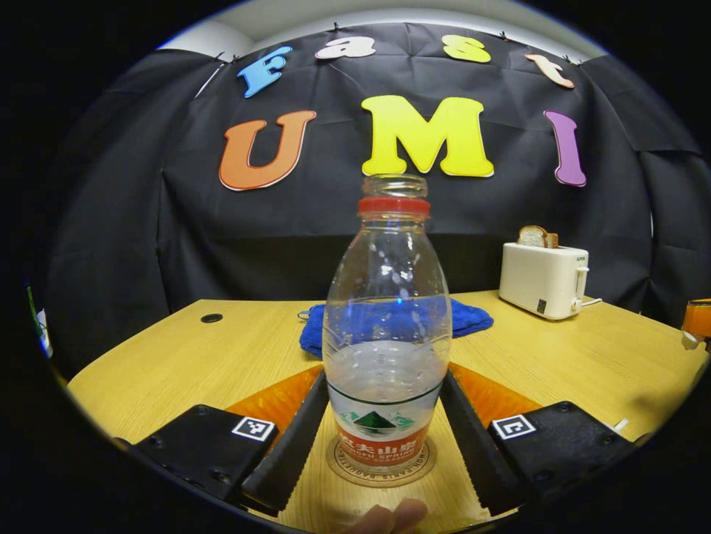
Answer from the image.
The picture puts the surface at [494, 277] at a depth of 52.2 centimeters.
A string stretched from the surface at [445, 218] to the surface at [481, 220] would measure 9.3 centimeters.
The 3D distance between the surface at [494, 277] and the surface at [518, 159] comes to 36.9 centimeters.
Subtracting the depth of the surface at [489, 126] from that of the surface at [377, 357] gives -35.9 centimeters.
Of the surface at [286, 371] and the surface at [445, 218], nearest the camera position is the surface at [286, 371].
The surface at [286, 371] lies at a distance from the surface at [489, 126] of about 74.9 centimeters.
